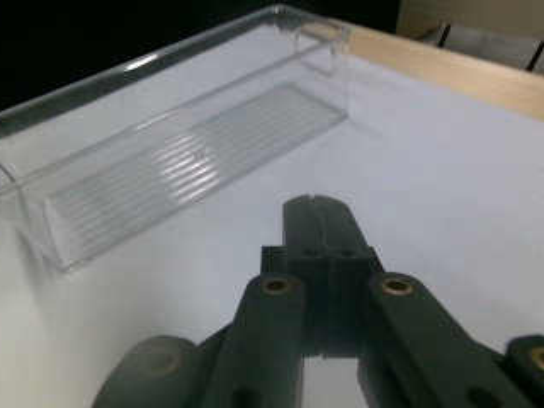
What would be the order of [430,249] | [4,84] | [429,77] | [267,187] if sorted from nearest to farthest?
1. [430,249]
2. [267,187]
3. [429,77]
4. [4,84]

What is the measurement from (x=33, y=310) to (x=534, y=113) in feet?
1.328

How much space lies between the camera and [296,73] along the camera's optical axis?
0.859 feet

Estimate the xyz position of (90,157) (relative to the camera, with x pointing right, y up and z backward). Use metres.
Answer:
(-0.104, 0.027, -0.213)

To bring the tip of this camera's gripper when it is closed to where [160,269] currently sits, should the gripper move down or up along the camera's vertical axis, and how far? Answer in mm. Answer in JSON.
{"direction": "down", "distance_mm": 34}

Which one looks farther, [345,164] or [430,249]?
[345,164]

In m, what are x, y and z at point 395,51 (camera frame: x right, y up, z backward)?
(0.145, 0.179, -0.430)

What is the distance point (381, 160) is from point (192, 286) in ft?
0.521

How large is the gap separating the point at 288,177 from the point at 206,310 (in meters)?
0.114

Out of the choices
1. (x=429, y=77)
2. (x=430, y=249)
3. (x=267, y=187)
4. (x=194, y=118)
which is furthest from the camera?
(x=429, y=77)

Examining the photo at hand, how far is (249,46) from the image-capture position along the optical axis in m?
0.327

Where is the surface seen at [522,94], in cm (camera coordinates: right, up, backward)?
(22.9, 10.0, -33.0)

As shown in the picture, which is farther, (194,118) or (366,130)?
(366,130)

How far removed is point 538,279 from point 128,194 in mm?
239

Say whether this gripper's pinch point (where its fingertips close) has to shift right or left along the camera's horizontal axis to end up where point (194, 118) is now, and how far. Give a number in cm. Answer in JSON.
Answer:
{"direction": "left", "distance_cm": 6.0}

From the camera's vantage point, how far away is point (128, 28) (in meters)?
0.637

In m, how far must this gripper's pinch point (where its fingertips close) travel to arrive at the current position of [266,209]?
0.142

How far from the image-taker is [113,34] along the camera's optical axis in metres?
0.626

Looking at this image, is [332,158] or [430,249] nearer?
[430,249]

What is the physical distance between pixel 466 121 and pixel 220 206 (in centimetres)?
20.0

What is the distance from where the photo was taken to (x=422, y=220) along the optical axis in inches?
8.85

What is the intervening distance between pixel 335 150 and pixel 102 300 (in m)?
0.191

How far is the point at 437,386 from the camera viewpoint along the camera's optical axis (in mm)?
46

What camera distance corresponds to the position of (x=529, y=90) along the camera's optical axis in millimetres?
332

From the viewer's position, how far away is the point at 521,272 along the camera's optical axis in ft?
0.623

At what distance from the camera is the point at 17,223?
0.211 m

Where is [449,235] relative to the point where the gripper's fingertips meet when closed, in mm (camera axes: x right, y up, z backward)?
(93, -12, -102)
